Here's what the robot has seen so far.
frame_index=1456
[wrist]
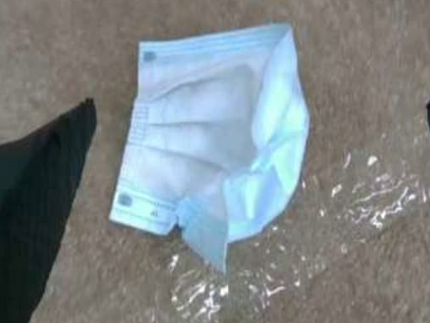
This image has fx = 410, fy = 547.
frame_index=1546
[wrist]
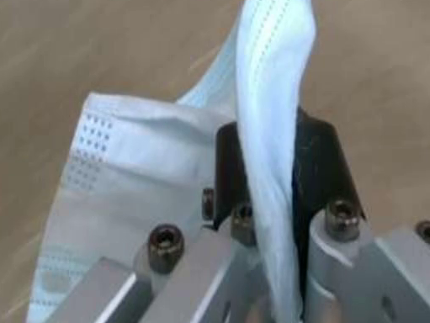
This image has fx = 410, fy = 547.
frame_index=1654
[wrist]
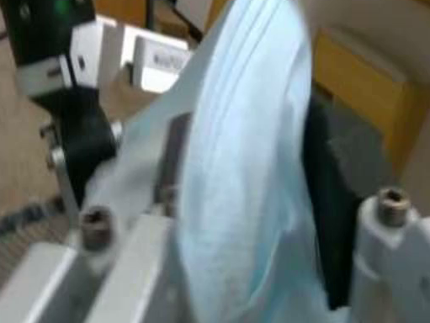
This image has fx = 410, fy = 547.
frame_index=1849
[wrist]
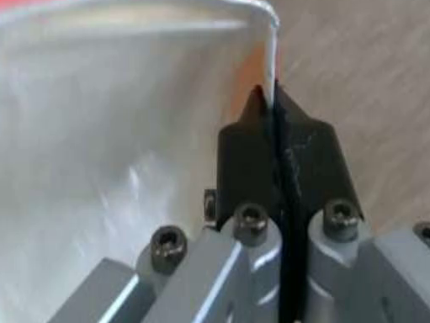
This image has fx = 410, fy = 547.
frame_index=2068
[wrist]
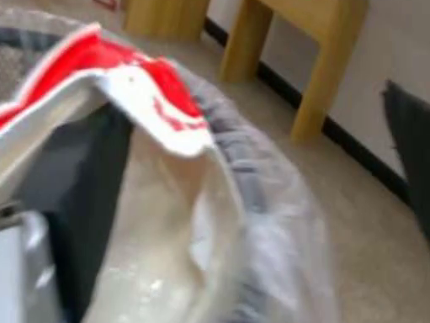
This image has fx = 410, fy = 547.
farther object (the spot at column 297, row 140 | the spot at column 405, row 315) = the spot at column 297, row 140
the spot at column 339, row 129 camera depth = 152.9 centimetres
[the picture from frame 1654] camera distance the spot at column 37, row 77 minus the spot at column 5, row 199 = -64.2 centimetres
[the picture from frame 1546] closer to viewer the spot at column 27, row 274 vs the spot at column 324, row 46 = the spot at column 27, row 274
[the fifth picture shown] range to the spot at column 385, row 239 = 117.0 centimetres
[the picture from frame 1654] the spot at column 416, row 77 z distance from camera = 130.5 centimetres
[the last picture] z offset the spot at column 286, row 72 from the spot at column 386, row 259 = 55.1 centimetres
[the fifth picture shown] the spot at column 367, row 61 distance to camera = 145.1 centimetres
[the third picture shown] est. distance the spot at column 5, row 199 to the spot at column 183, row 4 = 186.1 centimetres
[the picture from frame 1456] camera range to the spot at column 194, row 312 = 26.4 centimetres
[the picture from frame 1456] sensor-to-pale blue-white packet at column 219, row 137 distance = 25.7 centimetres
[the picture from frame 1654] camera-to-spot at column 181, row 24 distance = 216.5 centimetres
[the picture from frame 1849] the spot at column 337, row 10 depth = 24.4 centimetres
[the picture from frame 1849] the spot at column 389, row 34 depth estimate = 25.7 centimetres
